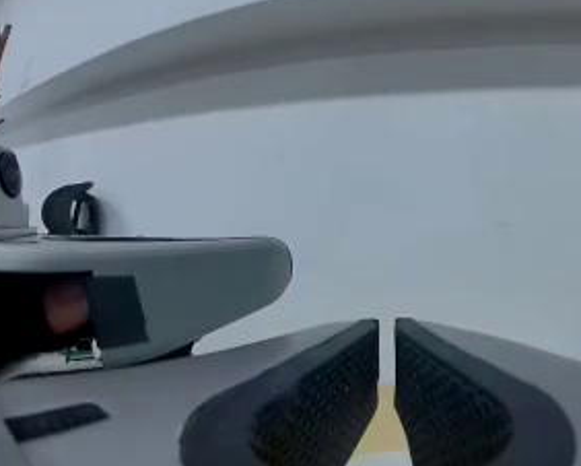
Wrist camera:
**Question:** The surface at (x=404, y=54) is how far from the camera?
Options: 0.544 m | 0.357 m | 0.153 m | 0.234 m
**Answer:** 0.544 m

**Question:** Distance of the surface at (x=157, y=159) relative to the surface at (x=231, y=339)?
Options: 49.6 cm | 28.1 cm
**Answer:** 49.6 cm

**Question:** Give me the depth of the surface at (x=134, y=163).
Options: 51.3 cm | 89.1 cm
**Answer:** 89.1 cm

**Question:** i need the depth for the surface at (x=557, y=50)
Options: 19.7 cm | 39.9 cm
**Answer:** 39.9 cm

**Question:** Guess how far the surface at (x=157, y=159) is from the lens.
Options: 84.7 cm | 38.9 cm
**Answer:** 84.7 cm

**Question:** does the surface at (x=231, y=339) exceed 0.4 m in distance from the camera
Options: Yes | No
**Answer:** Yes

